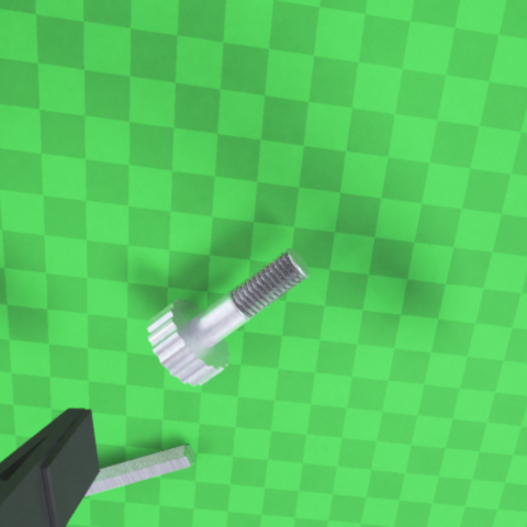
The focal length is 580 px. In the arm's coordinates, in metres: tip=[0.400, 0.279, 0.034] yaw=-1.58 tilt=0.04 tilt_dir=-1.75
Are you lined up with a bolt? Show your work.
Bolt: pixel (201, 334)
Going straight down, the gripper lands at: (320, 373)
Error right in the image ~ -0.027 m
Error up in the image ~ 0.017 m
Image right, in the arm's axes = (cos(yaw), sin(yaw)) = (cos(-1.58), sin(-1.58)) = (-0.009, -1.000)
Image up, in the arm's axes = (-sin(yaw), cos(yaw)) = (1.000, -0.009)
Move = error right * image right + error up * image up = -0.027 * (-0.009, -1.000) + 0.017 * (1.000, -0.009) = (0.017, 0.027) m
Target = tip + move = (0.400, 0.279) + (0.017, 0.027) = (0.417, 0.306) m
Length of the move = sqrt(0.017**2 + 0.027**2) = 0.032 m
Lined up (within 0.02 m)? 0.032 >= 0.02, so no
